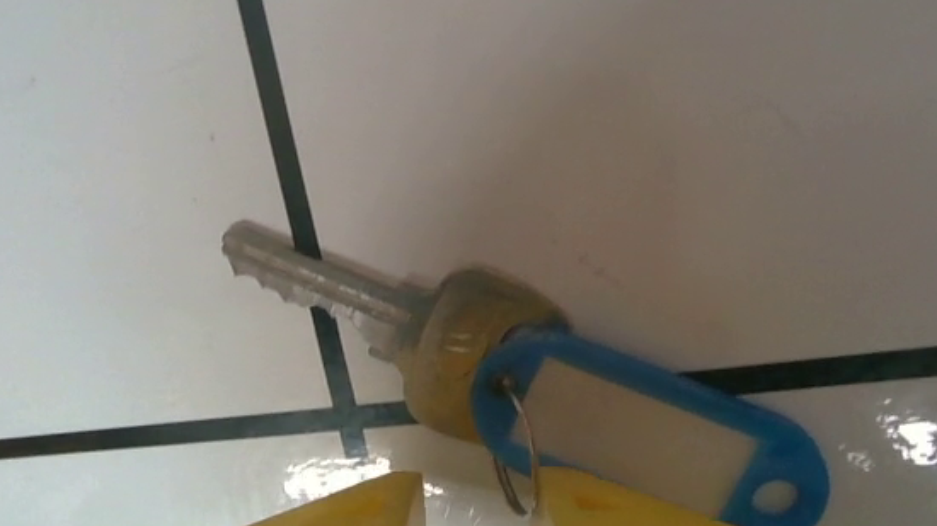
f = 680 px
Left or right: which lateral move takes the gripper toward the silver blade at (370, 303)?
=> left
Can you tell me if the white label at (651, 428) is right or left of the silver blade at (370, 303) in this shot?
=> right
In the image, is the silver blade at (370, 303) up or down from the white label at (651, 428)?
=> up
